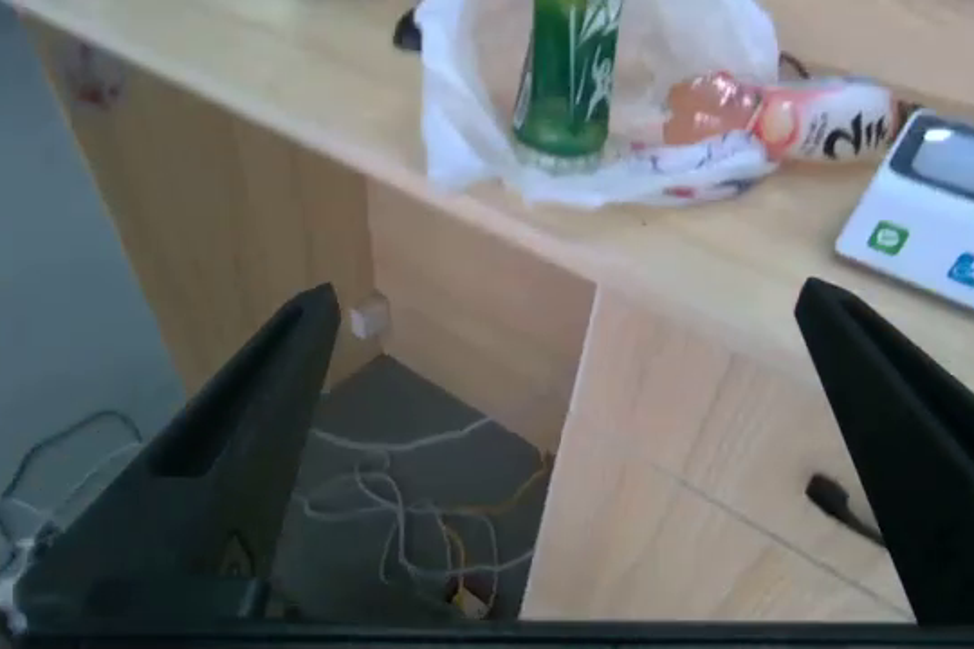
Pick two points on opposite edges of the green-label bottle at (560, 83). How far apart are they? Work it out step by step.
True size ≈ 6.0 cm
Opposite edges: (522, 79), (611, 89)
Apparent size = √((611 − 522)² + (89 − 79)²) = 90 px
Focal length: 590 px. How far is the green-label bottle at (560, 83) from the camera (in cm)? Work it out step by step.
Distance = focal length × true size / apparent size = 590 × 6.0 / 90 = 39.3 cm
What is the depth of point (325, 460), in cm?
134.9
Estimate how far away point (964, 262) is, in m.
0.347
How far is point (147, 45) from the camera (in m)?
0.482
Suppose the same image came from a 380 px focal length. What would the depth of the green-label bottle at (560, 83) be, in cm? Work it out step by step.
Distance = focal length × true size / apparent size = 380 × 6.0 / 90 = 25.3 cm
